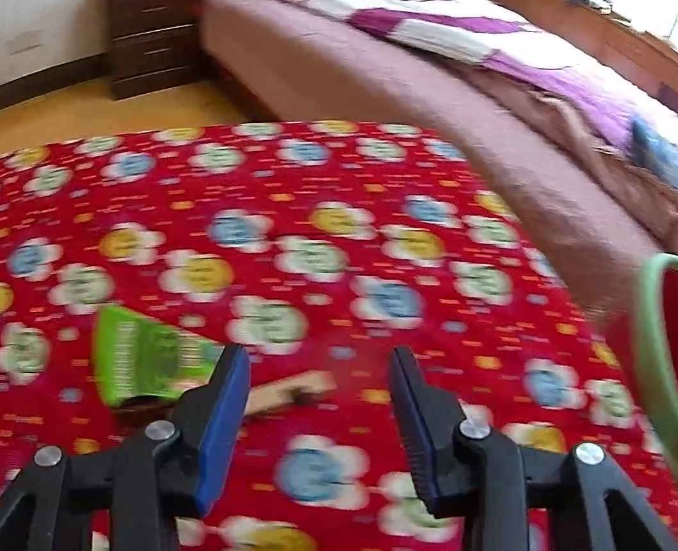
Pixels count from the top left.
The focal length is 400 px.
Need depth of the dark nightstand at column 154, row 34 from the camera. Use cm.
~125.7 cm
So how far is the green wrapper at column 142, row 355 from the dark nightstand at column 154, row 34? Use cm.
~161.6 cm
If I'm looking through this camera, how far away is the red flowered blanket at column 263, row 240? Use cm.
~25.1 cm
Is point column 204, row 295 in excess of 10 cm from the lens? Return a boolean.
true
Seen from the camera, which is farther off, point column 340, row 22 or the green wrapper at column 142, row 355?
point column 340, row 22
